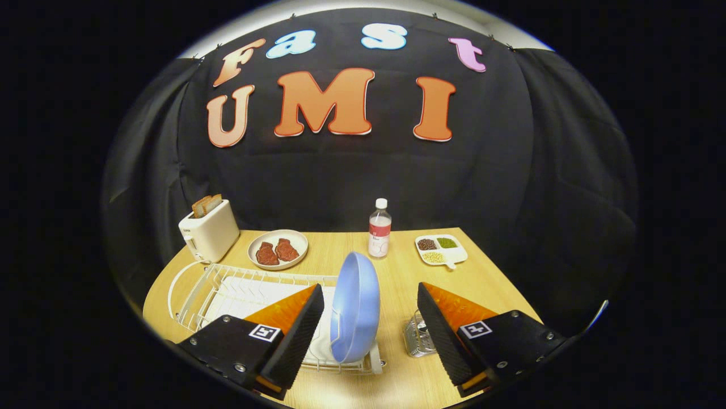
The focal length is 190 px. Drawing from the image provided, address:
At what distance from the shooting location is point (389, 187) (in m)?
0.657

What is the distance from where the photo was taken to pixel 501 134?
545mm

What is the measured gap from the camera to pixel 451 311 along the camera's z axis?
0.298 feet

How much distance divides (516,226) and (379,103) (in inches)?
33.36

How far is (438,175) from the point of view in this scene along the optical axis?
64.3 cm

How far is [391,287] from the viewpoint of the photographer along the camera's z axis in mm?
401

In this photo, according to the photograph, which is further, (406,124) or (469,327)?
(406,124)

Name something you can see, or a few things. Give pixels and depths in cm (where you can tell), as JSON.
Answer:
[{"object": "clear bottle", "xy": [380, 230]}, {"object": "white toaster", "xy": [210, 230], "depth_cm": 38.7}, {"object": "light blue plate", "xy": [356, 307]}, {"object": "small metal mesh basket", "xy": [417, 338]}, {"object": "white wire dish rack", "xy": [226, 289]}]

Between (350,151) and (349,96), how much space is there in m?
0.222

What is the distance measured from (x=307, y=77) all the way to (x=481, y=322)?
2.459 ft

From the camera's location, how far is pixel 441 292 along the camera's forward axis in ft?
0.387

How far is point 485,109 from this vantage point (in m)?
0.512

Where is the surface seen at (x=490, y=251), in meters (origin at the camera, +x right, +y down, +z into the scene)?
(0.618, 0.226, 0.768)

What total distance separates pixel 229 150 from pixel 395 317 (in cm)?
83.9

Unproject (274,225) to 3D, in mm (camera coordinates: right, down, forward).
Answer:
(-398, 64, 717)

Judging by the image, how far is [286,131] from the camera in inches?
21.23

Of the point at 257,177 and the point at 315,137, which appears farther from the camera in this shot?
the point at 257,177

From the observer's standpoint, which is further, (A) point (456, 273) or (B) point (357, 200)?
(B) point (357, 200)
